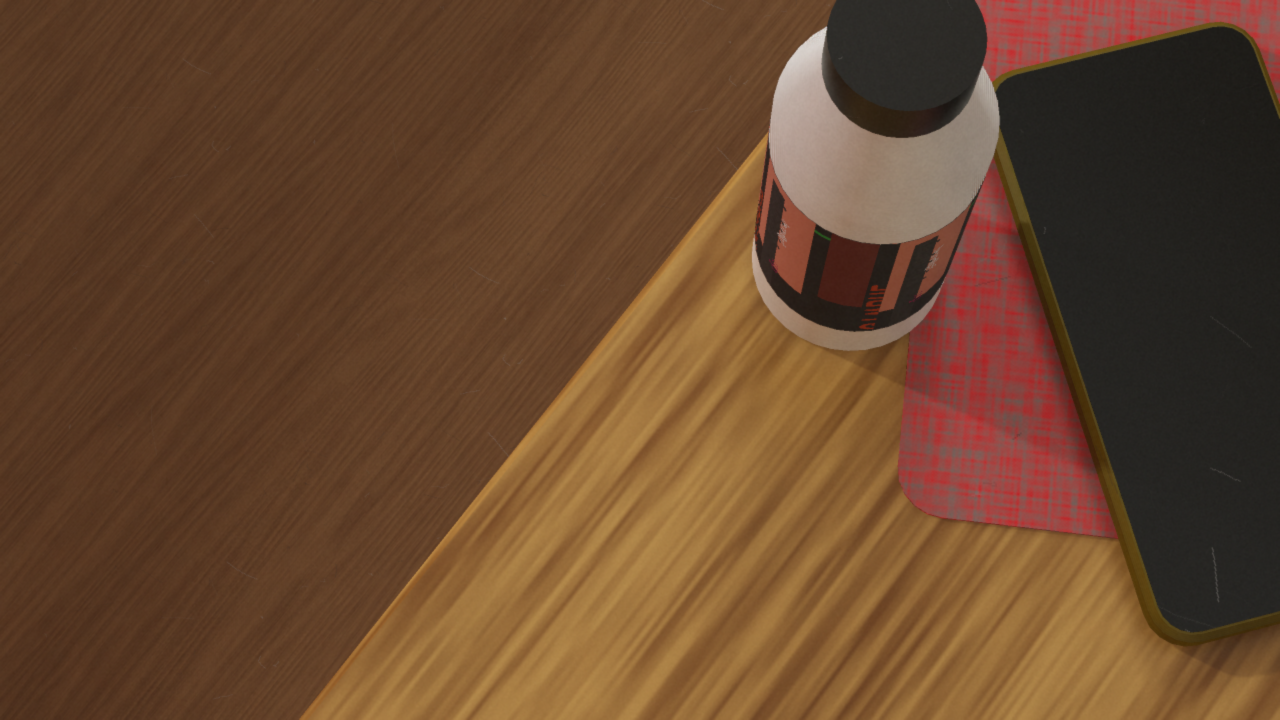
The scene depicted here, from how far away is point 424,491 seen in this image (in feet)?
3.984

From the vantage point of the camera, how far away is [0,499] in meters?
1.213

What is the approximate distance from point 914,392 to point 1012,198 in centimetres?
5.2

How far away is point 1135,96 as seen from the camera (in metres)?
0.549

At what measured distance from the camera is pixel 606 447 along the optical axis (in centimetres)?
53.3

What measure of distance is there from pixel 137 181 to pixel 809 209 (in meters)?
0.862

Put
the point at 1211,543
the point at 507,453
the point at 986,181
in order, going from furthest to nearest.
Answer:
the point at 507,453, the point at 986,181, the point at 1211,543

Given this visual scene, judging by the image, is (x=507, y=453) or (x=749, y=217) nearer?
(x=749, y=217)

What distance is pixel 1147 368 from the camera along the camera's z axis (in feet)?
1.735

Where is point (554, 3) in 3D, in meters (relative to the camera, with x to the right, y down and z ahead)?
(-0.048, -0.202, 1.298)

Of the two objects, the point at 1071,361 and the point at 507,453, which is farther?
the point at 507,453

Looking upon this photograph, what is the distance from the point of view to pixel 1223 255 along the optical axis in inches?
21.14

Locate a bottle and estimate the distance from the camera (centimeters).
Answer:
(873, 168), 44.5 centimeters

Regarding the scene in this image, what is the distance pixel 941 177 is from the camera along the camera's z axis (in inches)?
17.70

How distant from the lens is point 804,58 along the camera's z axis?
456mm

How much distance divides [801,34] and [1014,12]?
28.92 inches

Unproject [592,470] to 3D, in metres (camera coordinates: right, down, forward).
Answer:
(-0.011, 0.026, 0.531)

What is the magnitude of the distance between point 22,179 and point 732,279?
0.812 metres
